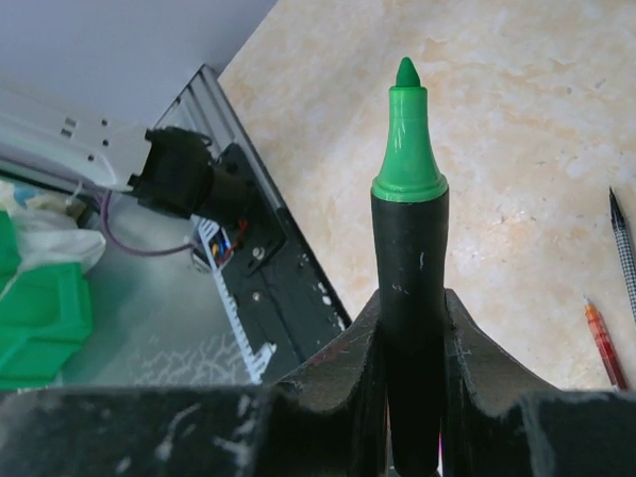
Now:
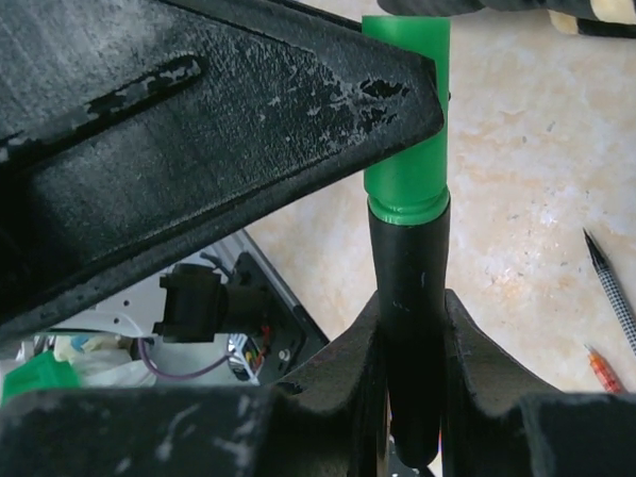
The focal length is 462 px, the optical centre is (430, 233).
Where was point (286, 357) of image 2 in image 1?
[260, 255]
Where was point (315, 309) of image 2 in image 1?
[302, 214]
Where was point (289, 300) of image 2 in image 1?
[274, 201]
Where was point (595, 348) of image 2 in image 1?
[592, 301]
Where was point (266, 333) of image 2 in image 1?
[242, 228]
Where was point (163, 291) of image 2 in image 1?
[147, 144]
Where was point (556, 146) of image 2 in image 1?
[601, 103]
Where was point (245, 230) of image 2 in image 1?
[239, 121]
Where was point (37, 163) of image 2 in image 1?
moved
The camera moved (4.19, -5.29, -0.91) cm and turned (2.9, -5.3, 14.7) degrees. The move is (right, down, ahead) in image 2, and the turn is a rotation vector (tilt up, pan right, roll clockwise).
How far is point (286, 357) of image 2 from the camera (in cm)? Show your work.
In image 1: (260, 255)
Lens distortion: small
With the camera's turn undone = (260, 255) rotated by (-2.9, 5.3, -14.7) degrees = (319, 314)
Disparity in y = 314 - 357 = -43 px
Pixels from centre = 314 - 233 = 81 px
Depth = (focal length * move down - pixels from centre * move ahead) / disparity = (462 * (-5.29) - 81 * (-0.91)) / (-43) = (-2443.98 - (-73.71)) / (-43) = -2370.27 / (-43) = 55.1 cm
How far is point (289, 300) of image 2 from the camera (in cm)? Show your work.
In image 1: (274, 201)
Lens distortion: small
With the camera's turn undone = (274, 201) rotated by (-2.9, 5.3, -14.7) degrees = (320, 259)
Disparity in y = 259 - 300 = -41 px
Pixels from centre = 259 - 233 = 26 px
Depth = (focal length * move down - pixels from centre * move ahead) / disparity = (462 * (-5.29) - 26 * (-0.91)) / (-41) = (-2443.98 - (-23.66)) / (-41) = -2420.32 / (-41) = 59.0 cm
